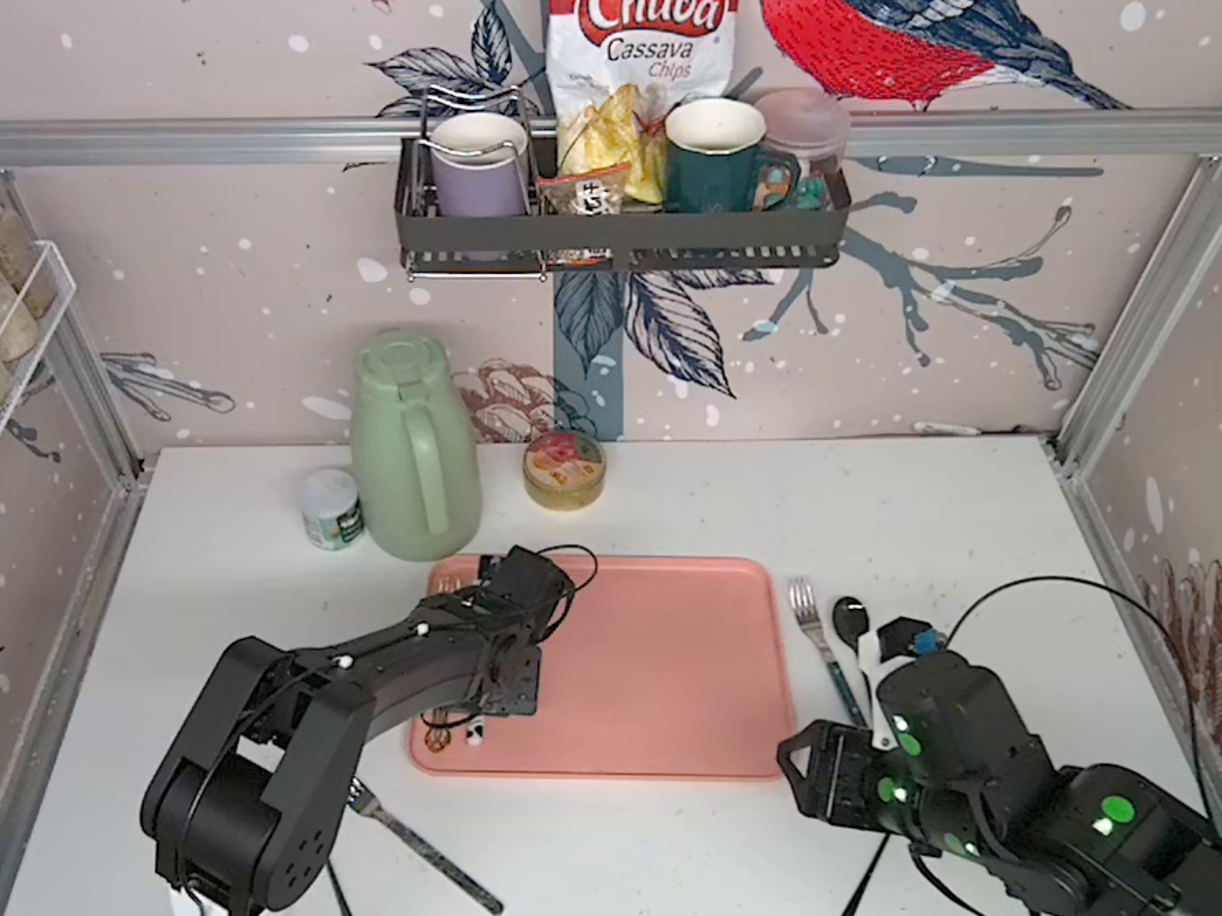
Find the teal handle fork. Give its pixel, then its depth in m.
(800, 593), 1.080 m
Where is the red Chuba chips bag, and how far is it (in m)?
(653, 3), 0.806 m
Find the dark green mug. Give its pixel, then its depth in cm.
(717, 162), 82.7 cm
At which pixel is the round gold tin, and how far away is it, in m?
(562, 469), 1.172 m
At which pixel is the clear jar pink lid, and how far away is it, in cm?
(809, 124), 86.3 cm
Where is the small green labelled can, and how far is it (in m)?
(333, 514), 1.109 m
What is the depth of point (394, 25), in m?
0.901
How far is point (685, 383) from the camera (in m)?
1.240
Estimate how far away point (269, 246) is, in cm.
107.7
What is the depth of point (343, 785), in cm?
55.4
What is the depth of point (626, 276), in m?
1.135
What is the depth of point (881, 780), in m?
0.658
